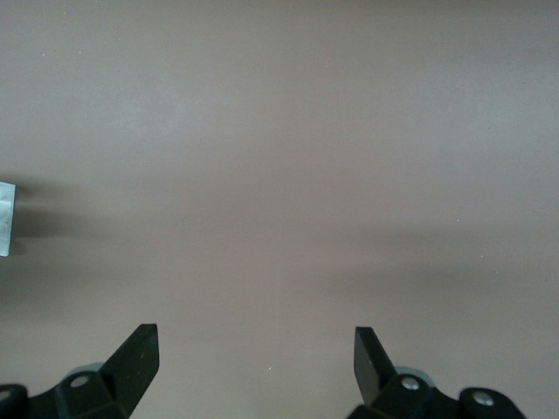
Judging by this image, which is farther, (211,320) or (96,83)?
(211,320)

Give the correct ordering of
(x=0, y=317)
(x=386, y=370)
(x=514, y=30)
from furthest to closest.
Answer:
(x=0, y=317) → (x=514, y=30) → (x=386, y=370)

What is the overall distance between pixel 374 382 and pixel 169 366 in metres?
0.60

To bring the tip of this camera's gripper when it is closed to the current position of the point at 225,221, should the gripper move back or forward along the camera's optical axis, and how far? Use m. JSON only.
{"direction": "forward", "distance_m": 0.411}

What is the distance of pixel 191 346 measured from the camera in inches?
24.22

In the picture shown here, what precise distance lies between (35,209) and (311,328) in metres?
0.52

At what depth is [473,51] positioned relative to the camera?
1.733ft

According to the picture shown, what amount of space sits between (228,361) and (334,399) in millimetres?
212

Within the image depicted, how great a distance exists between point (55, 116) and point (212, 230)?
316 mm

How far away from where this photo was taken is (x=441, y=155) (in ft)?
1.82

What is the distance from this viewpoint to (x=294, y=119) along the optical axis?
546mm

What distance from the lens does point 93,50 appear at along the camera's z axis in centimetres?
52.9

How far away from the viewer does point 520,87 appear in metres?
0.54

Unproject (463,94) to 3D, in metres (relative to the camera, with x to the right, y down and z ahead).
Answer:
(0.292, -0.187, 0.539)

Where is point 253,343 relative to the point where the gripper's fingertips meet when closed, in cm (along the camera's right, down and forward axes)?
(-4.0, 18.2, 45.0)

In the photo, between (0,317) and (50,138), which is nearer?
(50,138)

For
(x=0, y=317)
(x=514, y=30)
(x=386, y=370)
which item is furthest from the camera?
(x=0, y=317)

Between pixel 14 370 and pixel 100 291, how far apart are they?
9.23 inches

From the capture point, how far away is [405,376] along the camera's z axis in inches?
4.28

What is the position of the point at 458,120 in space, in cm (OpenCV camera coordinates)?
(28.8, -14.8, 54.6)

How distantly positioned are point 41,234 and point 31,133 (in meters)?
0.17

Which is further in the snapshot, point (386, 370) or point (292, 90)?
point (292, 90)

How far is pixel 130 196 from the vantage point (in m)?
0.57

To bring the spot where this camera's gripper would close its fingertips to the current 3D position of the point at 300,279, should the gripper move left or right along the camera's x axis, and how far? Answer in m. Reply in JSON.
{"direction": "right", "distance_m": 0.044}

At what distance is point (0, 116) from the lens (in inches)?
21.54

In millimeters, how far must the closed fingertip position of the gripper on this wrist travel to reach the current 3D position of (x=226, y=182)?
422

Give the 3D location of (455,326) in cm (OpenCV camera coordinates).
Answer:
(31.5, 21.0, 60.8)
